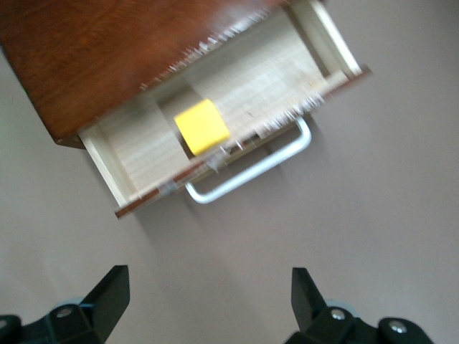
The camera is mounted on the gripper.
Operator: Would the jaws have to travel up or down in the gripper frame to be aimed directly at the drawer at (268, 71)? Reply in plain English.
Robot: To aim directly at the drawer at (268, 71), the end effector must shift, in its own frame, up.
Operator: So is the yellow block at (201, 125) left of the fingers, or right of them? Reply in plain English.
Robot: Relative to the gripper, the yellow block at (201, 125) is on the left.
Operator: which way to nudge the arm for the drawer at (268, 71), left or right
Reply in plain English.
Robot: To grasp the drawer at (268, 71), the jaws have to slide right.
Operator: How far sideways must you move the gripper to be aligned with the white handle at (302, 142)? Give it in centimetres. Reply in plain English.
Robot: Seen from the wrist camera, the white handle at (302, 142) is offset from the fingertips by 10.0 centimetres right.
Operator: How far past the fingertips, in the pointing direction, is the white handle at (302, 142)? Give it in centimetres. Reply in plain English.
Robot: Along the tool axis, the white handle at (302, 142) sits beyond the tool tip by 18.8 centimetres.
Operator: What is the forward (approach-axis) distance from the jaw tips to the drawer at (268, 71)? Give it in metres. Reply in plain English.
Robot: The fingertips would come level with the drawer at (268, 71) after a forward move of 0.228 metres.
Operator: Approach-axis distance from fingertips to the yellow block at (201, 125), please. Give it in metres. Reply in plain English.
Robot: Along the gripper's pointing direction, the yellow block at (201, 125) lies ahead of the fingertips by 0.175 metres.
